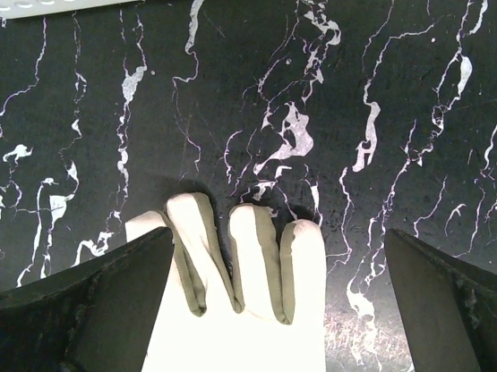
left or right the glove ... left
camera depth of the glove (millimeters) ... 268
